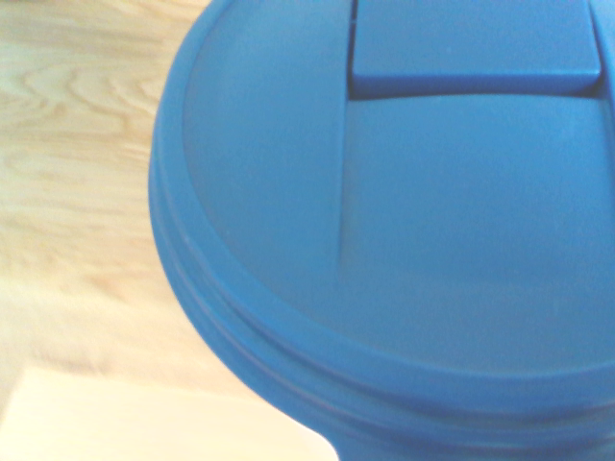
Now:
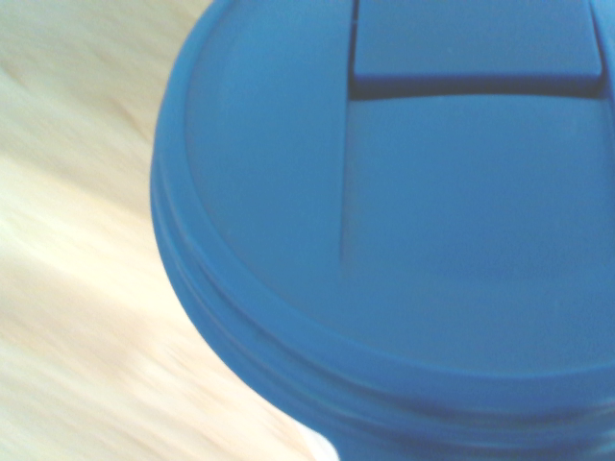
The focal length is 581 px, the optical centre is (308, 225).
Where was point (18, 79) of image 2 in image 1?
[104, 292]
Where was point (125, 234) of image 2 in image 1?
[274, 447]
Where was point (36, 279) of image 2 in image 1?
out of view
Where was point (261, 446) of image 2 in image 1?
out of view
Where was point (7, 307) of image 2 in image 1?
out of view
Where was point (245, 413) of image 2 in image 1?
out of view
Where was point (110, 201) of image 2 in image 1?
[246, 410]
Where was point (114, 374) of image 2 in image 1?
out of view
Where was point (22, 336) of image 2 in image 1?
out of view
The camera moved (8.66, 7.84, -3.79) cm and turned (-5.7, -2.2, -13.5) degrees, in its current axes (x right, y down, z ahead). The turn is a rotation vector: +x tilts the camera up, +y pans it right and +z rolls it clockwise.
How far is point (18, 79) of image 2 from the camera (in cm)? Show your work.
Match in image 1: (104, 292)
Lens distortion: small
With the camera's turn undone = (104, 292) rotated by (5.7, 2.2, 13.5) degrees = (126, 188)
Shift in y = 188 - 79 = 109 px
Pixels from centre = 188 - 225 = -37 px
Depth = (focal length * move down - pixels from centre * move ahead) / shift = (581 * 7.84 - (-37) * (-3.79)) / 109 = (4555.04 - 140.23) / 109 = 4414.81 / 109 = 40.5 cm
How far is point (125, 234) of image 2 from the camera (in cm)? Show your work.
Match in image 1: (274, 447)
Lens distortion: small
With the camera's turn undone = (274, 447) rotated by (5.7, 2.2, 13.5) degrees = (254, 372)
Shift in y = 372 - 234 = 138 px
Pixels from centre = 372 - 225 = 147 px
Depth = (focal length * move down - pixels from centre * move ahead) / shift = (581 * 7.84 - 147 * (-3.79)) / 138 = (4555.04 - (-557.13)) / 138 = 5112.17 / 138 = 37.0 cm
